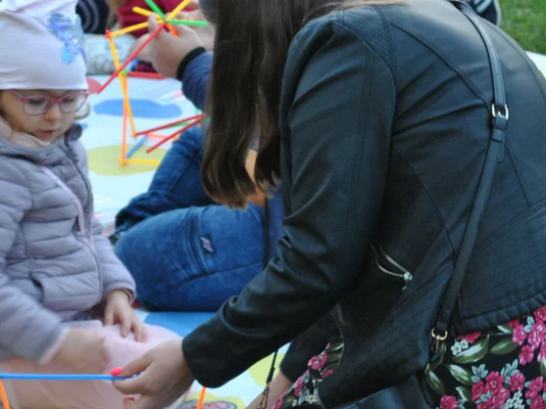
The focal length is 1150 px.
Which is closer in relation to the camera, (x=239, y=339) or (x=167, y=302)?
(x=239, y=339)

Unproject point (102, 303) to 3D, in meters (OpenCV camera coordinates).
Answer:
(-0.35, 0.20, 2.34)

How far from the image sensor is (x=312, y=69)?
1.50 m

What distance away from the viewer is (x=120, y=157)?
3603 mm

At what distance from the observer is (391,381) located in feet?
4.98

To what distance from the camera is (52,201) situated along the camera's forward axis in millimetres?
2143

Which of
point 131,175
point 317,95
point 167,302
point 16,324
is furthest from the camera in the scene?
point 131,175

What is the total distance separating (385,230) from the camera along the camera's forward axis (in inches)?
61.3

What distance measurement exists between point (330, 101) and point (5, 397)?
0.85 metres

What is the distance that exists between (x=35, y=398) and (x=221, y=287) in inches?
23.8

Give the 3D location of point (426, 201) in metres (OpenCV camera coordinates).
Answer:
(0.20, 0.00, 1.50)

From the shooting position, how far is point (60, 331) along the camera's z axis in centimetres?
207

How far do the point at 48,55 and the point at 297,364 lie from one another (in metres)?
0.72

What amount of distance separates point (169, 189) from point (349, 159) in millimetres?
1452

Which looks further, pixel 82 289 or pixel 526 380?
pixel 82 289

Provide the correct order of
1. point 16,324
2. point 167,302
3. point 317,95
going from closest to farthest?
point 317,95 → point 16,324 → point 167,302

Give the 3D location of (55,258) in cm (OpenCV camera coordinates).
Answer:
(-41, 10, 218)

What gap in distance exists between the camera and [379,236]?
1564 millimetres

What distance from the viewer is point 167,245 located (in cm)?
263

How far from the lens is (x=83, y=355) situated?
2.07m

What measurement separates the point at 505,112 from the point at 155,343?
105 centimetres

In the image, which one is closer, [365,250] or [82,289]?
[365,250]

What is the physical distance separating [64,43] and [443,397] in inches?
39.7
